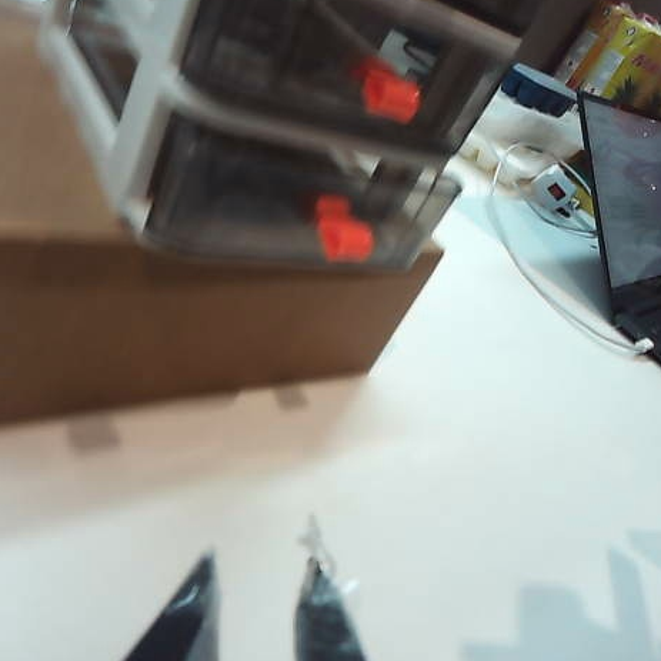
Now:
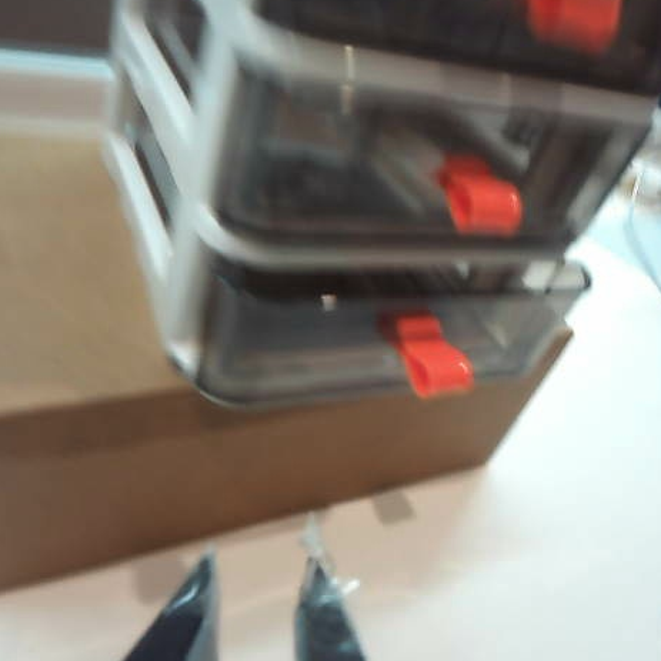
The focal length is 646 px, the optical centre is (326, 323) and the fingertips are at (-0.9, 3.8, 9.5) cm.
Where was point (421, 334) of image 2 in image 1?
[336, 210]
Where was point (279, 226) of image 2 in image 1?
[230, 89]
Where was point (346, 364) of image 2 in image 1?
[272, 234]
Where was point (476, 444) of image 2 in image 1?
[361, 352]
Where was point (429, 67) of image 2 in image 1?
out of view
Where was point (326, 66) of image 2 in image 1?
out of view
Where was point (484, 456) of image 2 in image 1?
[367, 364]
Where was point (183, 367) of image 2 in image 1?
[132, 224]
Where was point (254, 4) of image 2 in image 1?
out of view
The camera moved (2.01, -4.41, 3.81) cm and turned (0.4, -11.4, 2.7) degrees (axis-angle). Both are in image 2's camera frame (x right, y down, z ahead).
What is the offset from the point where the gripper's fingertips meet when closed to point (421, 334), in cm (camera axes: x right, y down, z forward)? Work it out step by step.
Match in image 1: (336, 210)
Lens distortion: small
Without the rotation = (336, 210) rotated by (-0.4, 11.4, -2.7) degrees = (461, 209)
Shift in y = 209 - 334 = -125 px
Pixels from centre = 209 - 323 = -114 px
Depth = (focal length * move down - pixels from centre * move ahead) / shift = (646 * (-4.41) - (-114) * 3.81) / (-125) = (-2848.86 - (-434.34)) / (-125) = -2414.52 / (-125) = 19.3 cm
Right of the camera = (x - centre x) * depth / focal length = (421 - 326) * 19.3 / 646 = 2.8 cm
Down from the camera = (y - centre y) * depth / focal length = (334 - 323) * 19.3 / 646 = 0.3 cm
From the fingertips = (right, down, depth) - fingertips = (2.8, 0.3, 19.3) - (-0.9, 3.8, 9.5) = (3.7, -3.5, 9.8) cm
Would the fingertips close on that exact spot? no
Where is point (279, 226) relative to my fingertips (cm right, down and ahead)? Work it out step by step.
Match in image 1: (230, 89)
Lens distortion: small
Without the rotation = (230, 89) rotated by (-0.4, 11.4, -2.7) degrees = (349, 98)
Shift in y = 98 - 226 = -128 px
Pixels from centre = 98 - 323 = -225 px
Depth = (focal length * move down - pixels from centre * move ahead) / shift = (646 * (-4.41) - (-225) * 3.81) / (-128) = (-2848.86 - (-857.25)) / (-128) = -1991.61 / (-128) = 15.6 cm
Right of the camera = (x - centre x) * depth / focal length = (279 - 326) * 15.6 / 646 = -1.1 cm
Down from the camera = (y - centre y) * depth / focal length = (226 - 323) * 15.6 / 646 = -2.3 cm
From the fingertips = (right, down, depth) - fingertips = (-1.1, -2.3, 15.6) - (-0.9, 3.8, 9.5) = (-0.2, -6.1, 6.1) cm
Would the fingertips close on that exact spot? no
